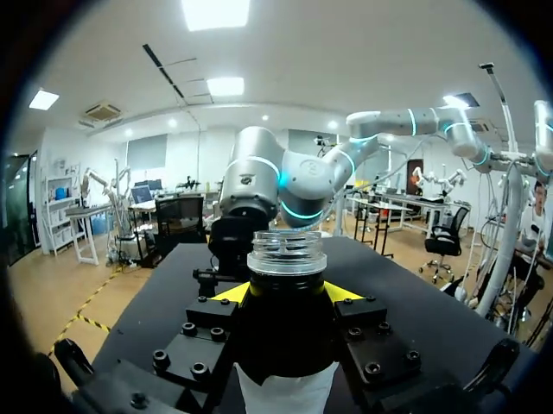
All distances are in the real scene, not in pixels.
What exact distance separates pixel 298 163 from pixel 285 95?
9.586 ft

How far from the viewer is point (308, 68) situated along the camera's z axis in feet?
5.929

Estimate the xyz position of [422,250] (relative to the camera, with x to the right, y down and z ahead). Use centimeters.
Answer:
(232.7, 62.4, 239.5)

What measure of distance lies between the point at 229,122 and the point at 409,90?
11.307ft

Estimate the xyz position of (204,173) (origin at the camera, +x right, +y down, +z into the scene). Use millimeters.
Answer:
(-1742, -876, 3692)

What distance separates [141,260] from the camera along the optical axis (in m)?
1.645

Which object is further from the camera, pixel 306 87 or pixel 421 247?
pixel 421 247

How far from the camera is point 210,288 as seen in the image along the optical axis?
0.735ft

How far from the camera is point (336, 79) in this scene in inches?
79.47

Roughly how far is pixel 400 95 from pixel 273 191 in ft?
10.650

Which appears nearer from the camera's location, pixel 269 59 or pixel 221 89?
pixel 269 59

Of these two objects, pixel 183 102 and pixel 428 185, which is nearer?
pixel 183 102

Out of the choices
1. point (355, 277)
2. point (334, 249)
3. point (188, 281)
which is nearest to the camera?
point (188, 281)

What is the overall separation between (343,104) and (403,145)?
284.2cm

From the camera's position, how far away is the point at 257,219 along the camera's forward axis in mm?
256

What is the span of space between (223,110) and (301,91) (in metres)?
1.456

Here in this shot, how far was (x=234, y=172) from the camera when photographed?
10.57 inches

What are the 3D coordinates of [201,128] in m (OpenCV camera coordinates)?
(-1.844, -1.929, 3.502)

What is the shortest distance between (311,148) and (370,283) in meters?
4.094

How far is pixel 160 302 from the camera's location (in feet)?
0.891

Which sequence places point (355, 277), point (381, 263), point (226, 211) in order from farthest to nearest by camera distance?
point (381, 263) → point (355, 277) → point (226, 211)

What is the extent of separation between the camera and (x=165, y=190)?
3.507 m

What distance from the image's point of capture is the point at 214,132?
11.859 ft
